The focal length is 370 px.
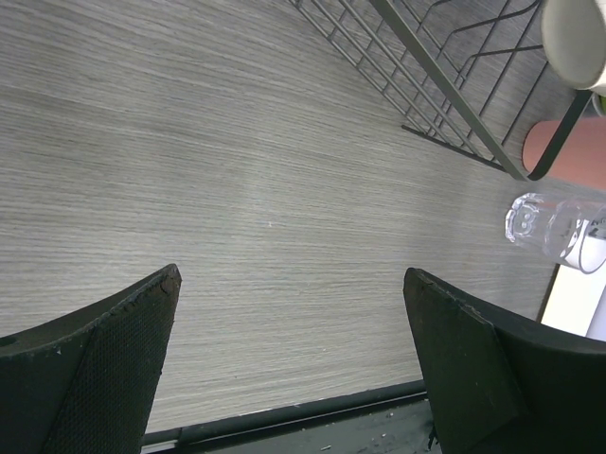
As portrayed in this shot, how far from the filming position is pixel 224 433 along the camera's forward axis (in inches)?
12.96

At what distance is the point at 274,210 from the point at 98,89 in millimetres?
138

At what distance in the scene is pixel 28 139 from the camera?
0.199 metres

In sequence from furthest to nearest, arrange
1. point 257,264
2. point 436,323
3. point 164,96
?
1. point 257,264
2. point 164,96
3. point 436,323

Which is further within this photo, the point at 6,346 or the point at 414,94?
the point at 414,94

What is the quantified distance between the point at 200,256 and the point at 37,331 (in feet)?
0.602

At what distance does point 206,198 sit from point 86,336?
7.19 inches

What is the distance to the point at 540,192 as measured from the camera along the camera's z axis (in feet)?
1.576

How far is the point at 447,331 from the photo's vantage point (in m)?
0.107

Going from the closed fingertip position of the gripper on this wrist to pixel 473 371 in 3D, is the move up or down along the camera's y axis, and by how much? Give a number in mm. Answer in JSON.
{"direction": "down", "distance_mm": 17}

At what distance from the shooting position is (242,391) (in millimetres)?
318

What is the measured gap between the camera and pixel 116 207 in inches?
9.06

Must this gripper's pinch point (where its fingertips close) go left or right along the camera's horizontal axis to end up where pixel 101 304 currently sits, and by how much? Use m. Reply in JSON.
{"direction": "left", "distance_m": 0.052}

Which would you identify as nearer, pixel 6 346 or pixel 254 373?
pixel 6 346

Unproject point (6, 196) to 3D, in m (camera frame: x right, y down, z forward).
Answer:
(-0.162, -0.018, 0.200)

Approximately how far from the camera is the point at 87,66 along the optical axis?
204 millimetres

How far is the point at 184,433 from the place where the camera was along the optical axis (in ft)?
1.001

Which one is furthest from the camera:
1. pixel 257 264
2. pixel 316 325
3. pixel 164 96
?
pixel 316 325

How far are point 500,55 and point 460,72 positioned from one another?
2.80 inches

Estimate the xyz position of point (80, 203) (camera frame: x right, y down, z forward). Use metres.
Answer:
(-0.133, -0.015, 0.219)

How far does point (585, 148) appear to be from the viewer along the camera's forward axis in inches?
14.62

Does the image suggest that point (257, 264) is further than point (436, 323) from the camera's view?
Yes

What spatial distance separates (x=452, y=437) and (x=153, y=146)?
21.7cm

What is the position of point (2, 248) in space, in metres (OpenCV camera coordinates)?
(-0.169, 0.011, 0.206)

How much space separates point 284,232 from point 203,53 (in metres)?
0.139

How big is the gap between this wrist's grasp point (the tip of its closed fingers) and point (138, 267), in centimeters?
14.4

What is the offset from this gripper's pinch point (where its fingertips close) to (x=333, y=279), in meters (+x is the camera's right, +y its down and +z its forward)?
(0.030, 0.027, 0.188)
